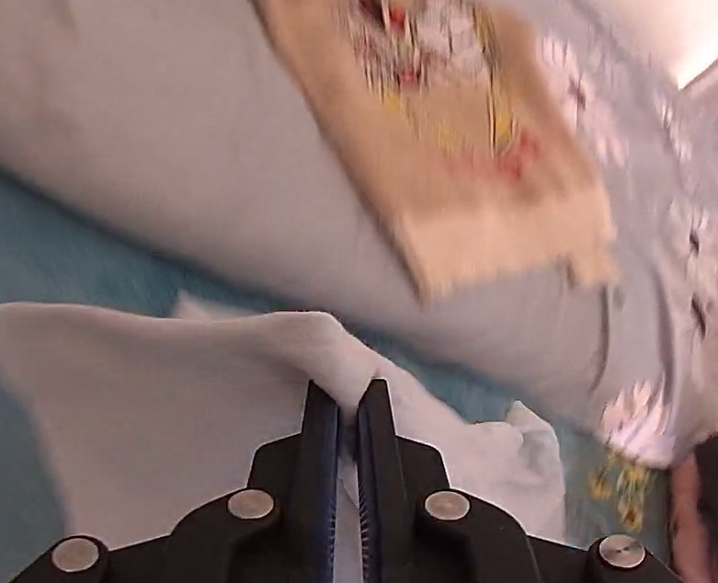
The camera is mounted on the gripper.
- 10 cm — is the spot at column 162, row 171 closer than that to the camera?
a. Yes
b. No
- b.
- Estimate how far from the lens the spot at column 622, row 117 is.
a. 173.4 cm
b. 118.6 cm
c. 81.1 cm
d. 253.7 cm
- c.
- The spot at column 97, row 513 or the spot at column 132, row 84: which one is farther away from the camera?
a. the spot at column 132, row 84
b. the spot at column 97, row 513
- a.
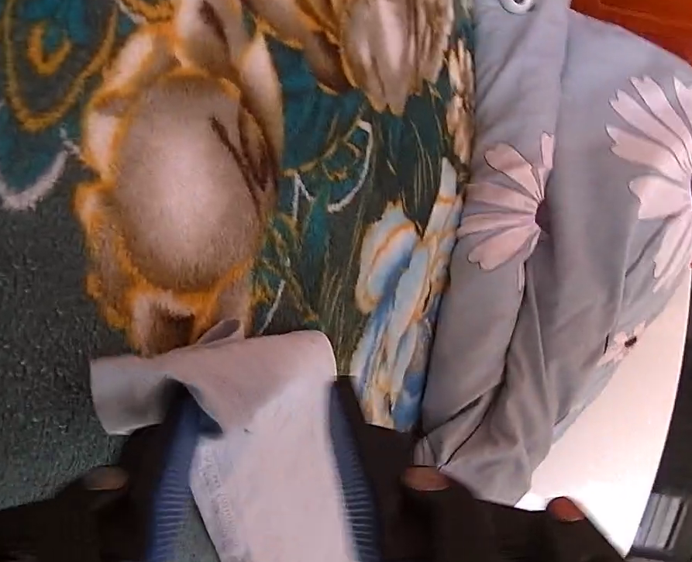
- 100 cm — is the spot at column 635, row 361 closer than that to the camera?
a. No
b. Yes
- a.
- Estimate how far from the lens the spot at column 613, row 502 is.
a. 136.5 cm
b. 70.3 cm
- a.
